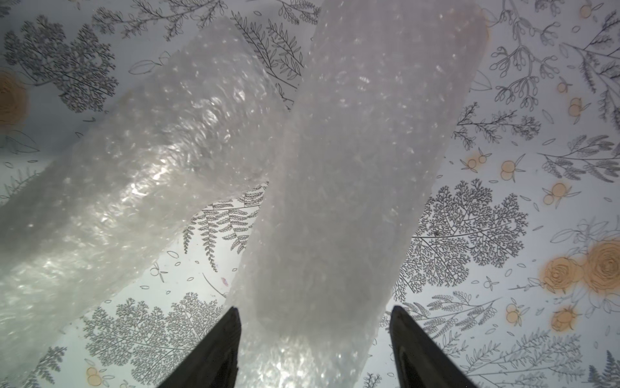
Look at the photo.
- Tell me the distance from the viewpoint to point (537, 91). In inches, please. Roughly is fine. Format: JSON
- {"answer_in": 7}
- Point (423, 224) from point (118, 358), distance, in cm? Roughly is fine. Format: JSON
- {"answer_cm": 28}
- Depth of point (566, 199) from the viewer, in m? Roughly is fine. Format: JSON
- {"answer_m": 0.18}
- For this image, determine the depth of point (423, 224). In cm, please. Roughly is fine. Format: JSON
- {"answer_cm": 18}
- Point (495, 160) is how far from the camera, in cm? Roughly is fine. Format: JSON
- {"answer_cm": 18}
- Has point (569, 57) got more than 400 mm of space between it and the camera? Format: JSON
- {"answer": false}
